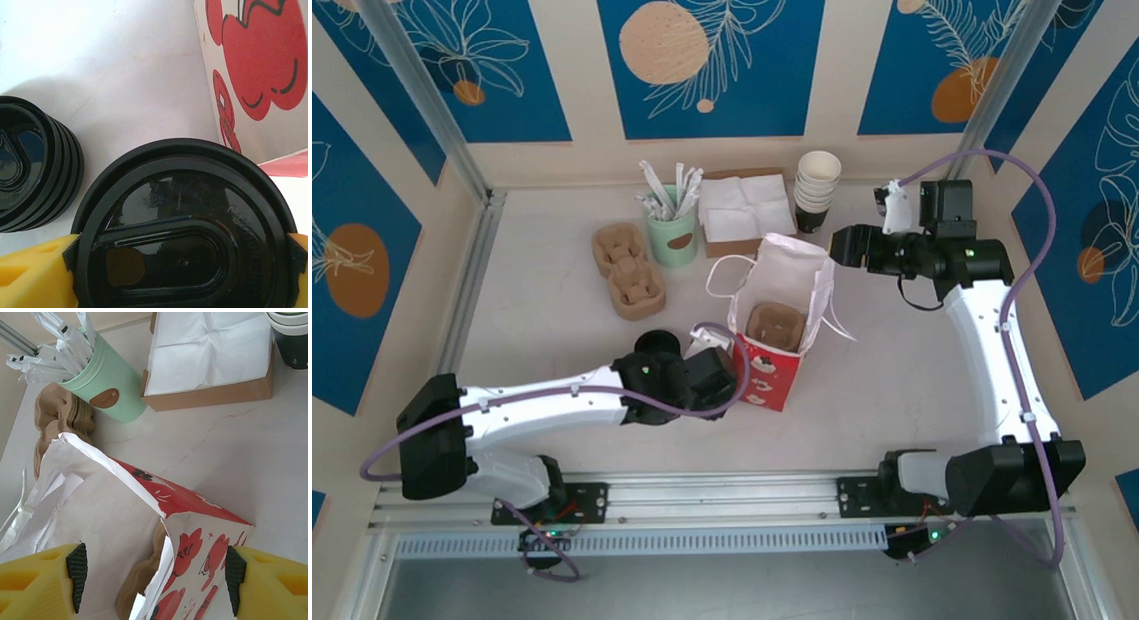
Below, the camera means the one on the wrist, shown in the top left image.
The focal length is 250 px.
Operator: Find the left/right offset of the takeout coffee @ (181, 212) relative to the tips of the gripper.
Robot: left by 0.1 cm
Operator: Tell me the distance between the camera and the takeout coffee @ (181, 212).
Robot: about 8.6 cm
